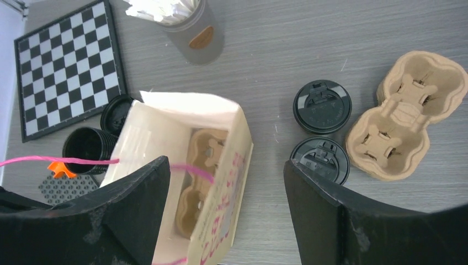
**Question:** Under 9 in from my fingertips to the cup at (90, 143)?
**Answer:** no

